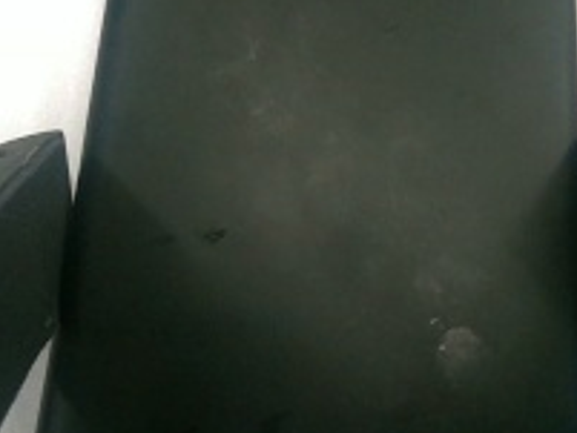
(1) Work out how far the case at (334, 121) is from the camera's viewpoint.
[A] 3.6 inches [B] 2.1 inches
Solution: [A]
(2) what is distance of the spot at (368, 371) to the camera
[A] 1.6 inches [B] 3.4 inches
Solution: [B]
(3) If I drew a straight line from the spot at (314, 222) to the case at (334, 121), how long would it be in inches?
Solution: 0.6 inches
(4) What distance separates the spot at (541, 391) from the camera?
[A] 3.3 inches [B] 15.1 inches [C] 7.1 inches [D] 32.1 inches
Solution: [A]
